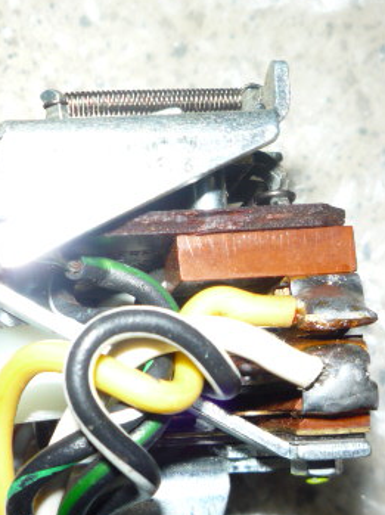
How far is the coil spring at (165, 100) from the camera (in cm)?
9.0
